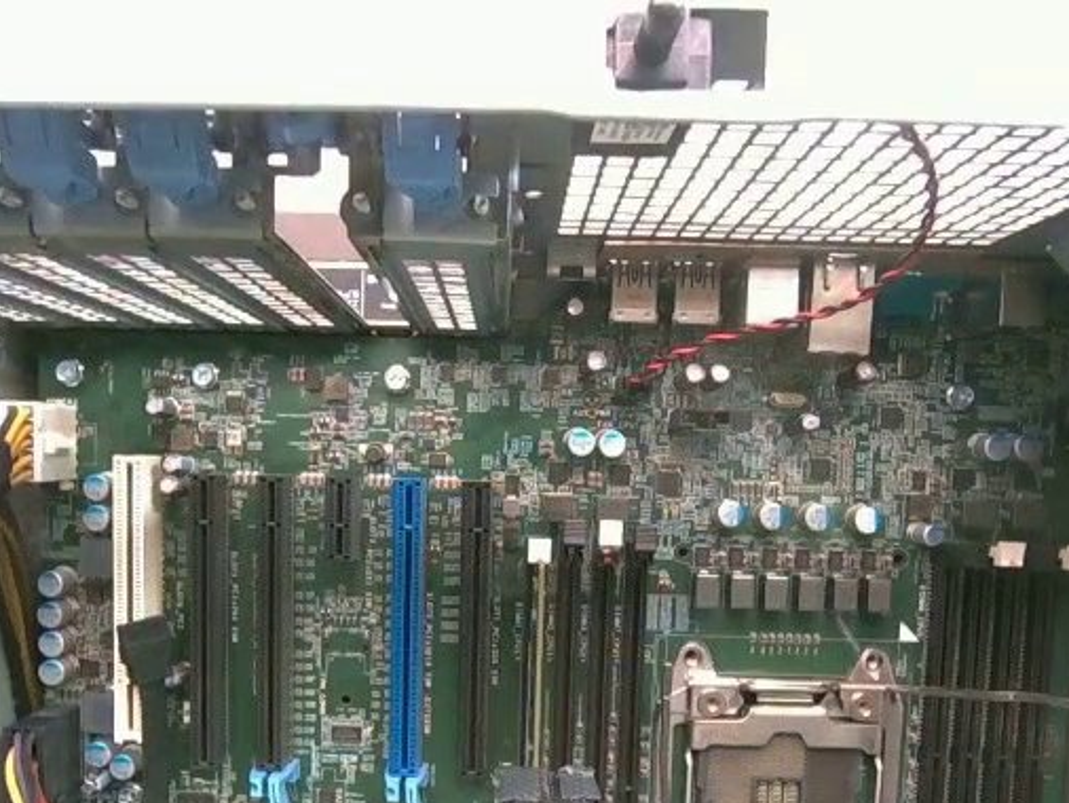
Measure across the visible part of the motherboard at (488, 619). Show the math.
Real span ≈ 30.9 cm
Endpoints: (44, 623), (1058, 614)
Span in the image = √((1058 − 44)² + (623 − 614)²) = 1014 px
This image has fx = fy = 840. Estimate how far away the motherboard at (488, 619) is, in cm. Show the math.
Depth = focal length × real span / span in the image = 840 × 30.9 / 1014 = 25.6 cm
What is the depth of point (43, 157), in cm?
13.2
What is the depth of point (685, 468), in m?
0.254
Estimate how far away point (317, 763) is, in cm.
26.1
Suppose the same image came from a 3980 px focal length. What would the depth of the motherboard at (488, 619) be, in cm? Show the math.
Depth = focal length × real span / span in the image = 3980 × 30.9 / 1014 = 121.3 cm
